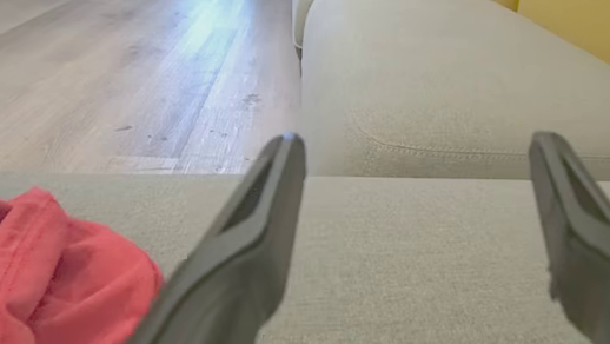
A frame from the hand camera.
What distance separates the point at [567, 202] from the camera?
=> 3.1 in.
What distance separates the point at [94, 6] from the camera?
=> 98.6 in.
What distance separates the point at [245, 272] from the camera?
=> 3.2 in.
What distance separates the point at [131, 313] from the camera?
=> 11.3 in.
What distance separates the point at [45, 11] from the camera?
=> 92.6 in.
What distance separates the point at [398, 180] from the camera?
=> 18.2 in.
